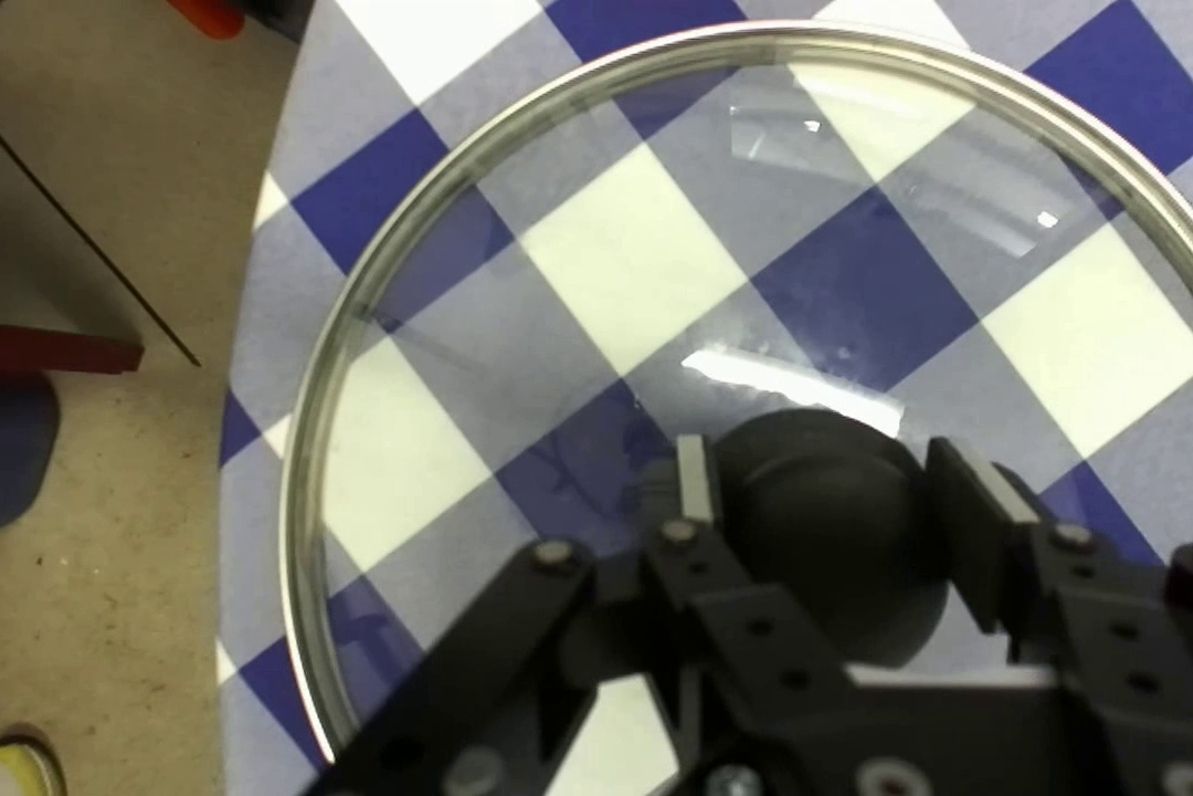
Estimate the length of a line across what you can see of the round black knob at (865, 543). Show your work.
True size ≈ 5.3 cm
Edges: (735, 428), (941, 610)
Apparent size = sqrt((941 - 735)^2 + (610 - 428)^2) = 275 px
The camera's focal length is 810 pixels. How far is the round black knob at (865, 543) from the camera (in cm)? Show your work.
Depth = focal length * true size / apparent size = 810 * 5.3 / 275 = 15.6 cm
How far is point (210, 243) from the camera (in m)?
0.946
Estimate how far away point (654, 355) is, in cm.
20.8
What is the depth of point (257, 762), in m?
0.211
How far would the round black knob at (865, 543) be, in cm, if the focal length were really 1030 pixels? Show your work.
Depth = focal length * true size / apparent size = 1030 * 5.3 / 275 = 19.9 cm
